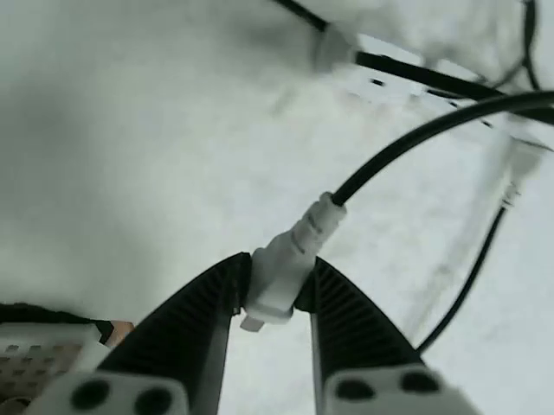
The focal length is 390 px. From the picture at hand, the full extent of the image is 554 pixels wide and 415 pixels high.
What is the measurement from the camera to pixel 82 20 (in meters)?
0.183

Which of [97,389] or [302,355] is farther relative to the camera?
[302,355]

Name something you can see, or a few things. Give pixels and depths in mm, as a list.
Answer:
- white two-prong plug (282, 272): 120 mm

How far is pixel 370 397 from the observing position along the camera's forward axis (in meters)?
0.072

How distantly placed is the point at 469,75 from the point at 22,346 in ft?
0.892

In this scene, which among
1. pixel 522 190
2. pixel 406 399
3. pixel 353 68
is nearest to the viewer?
pixel 406 399

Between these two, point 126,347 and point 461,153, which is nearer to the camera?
point 126,347

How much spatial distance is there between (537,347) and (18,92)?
35.8cm

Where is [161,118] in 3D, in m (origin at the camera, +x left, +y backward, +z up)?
(0.063, -0.199, 0.045)

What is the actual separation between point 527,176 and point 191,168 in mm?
198

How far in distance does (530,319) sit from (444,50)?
0.193 meters

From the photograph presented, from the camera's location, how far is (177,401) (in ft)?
0.228

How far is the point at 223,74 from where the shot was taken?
20.0 centimetres

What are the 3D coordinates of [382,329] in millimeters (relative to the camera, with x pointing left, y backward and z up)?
(-24, -95, -30)

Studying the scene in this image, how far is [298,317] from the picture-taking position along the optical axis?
0.241 m

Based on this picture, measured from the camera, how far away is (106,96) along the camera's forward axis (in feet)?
0.632

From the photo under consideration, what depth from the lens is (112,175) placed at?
0.662ft

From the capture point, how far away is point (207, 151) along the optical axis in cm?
20.7
